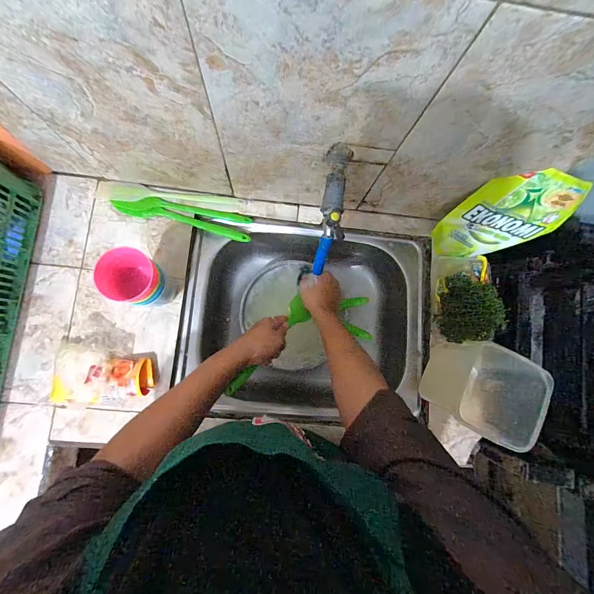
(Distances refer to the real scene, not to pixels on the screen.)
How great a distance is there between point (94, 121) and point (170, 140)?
0.099m

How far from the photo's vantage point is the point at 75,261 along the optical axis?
0.561 metres

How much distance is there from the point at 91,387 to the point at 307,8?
58.7 centimetres

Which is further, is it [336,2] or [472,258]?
[472,258]

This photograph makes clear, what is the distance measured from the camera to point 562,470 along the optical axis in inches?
23.45

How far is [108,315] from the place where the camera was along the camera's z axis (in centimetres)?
55.5

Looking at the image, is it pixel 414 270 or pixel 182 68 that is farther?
pixel 414 270

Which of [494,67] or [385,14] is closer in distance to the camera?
[385,14]

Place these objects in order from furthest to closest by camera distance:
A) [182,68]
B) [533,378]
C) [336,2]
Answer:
[533,378] > [182,68] > [336,2]

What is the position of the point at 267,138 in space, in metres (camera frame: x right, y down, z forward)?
(-0.041, -0.221, 0.415)

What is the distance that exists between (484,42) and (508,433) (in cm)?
53.0

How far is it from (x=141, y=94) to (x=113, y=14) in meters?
0.092

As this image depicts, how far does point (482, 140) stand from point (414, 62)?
16.0 cm

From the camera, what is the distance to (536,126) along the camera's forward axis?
0.352 m

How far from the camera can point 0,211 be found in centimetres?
48.9

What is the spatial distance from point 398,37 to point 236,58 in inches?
6.03

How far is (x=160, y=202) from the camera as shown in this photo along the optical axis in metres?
0.583

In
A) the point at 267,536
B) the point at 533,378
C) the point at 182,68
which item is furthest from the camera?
the point at 533,378

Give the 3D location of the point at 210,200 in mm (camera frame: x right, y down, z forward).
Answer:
(-174, -195, 599)

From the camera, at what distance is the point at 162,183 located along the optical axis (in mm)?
570

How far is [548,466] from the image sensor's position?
2.025 feet

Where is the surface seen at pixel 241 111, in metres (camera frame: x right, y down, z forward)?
(-0.068, -0.227, 0.363)

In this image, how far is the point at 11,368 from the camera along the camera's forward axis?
0.523m
